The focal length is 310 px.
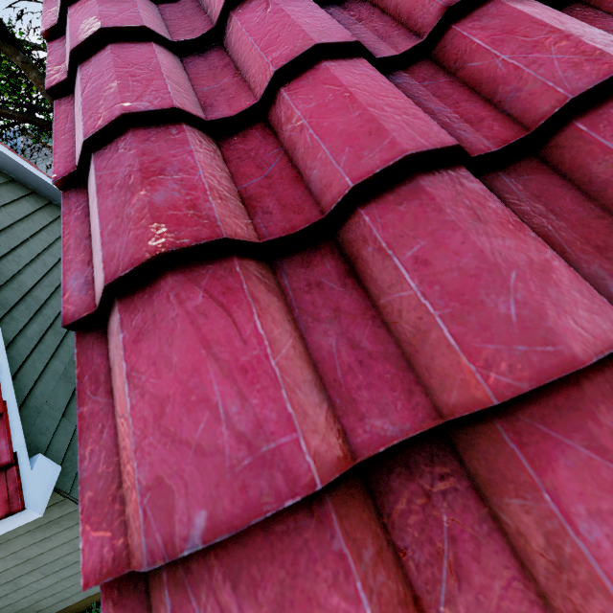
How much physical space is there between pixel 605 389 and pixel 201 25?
5.25 ft

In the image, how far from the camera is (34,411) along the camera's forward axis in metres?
3.58

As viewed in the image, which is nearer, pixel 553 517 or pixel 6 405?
pixel 553 517

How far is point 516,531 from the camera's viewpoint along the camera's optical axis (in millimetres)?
459

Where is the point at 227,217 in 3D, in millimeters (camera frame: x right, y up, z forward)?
(-177, 199, 688)

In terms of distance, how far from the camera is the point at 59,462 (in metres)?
3.60

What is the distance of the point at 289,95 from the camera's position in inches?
33.3

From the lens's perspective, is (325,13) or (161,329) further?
(325,13)

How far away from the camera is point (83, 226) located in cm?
81

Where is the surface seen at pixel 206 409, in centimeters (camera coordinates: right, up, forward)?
(-16, -16, 48)

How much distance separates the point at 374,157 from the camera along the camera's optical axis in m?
0.67

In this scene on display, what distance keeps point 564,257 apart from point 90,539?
3.36ft

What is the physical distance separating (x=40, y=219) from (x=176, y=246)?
6.30 metres

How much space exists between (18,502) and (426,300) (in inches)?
156

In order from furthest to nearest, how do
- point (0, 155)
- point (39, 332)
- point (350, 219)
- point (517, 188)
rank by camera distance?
point (0, 155) → point (39, 332) → point (517, 188) → point (350, 219)

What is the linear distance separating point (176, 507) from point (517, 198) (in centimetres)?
91

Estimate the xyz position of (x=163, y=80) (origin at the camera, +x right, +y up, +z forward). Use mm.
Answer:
(-424, 668, 908)

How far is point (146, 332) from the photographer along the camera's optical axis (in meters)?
0.58

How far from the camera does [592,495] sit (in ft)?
1.38

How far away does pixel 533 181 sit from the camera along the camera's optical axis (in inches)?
29.1

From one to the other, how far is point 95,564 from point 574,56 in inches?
56.3

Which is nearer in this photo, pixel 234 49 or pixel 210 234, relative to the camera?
pixel 210 234

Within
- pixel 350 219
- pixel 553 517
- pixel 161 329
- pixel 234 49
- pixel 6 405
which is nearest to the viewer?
pixel 553 517
